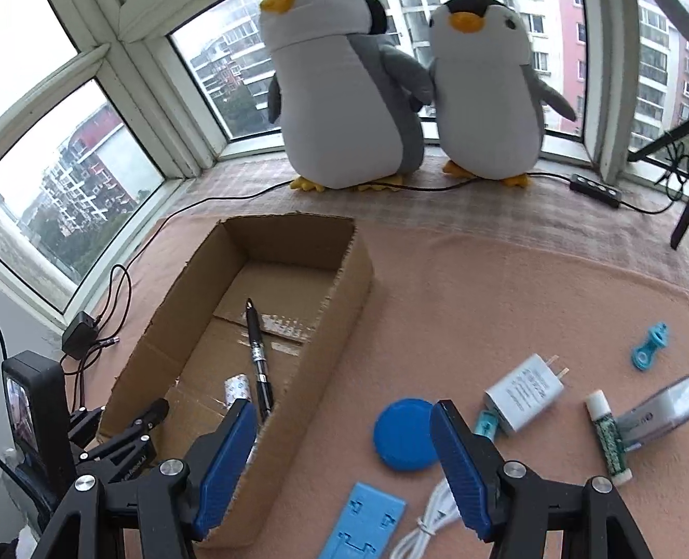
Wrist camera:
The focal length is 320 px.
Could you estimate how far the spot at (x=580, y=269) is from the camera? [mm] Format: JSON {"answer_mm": 237}
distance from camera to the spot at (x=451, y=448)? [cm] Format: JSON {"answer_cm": 8.4}
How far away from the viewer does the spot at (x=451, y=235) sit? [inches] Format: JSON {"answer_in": 11.9}
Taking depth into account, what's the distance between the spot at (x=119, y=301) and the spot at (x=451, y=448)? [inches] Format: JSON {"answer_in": 20.6}
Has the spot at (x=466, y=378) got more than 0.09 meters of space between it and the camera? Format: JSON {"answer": true}
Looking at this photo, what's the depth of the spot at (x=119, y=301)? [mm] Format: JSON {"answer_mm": 424}
